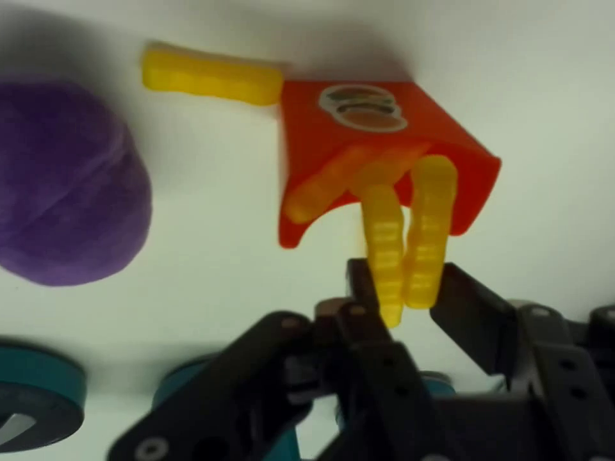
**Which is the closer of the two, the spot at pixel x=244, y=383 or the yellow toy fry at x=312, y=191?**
the spot at pixel x=244, y=383

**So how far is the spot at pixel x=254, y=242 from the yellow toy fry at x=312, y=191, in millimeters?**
111 millimeters

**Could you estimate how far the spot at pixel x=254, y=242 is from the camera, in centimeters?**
27.1 centimeters

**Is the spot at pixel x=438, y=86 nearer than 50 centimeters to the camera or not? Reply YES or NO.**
YES

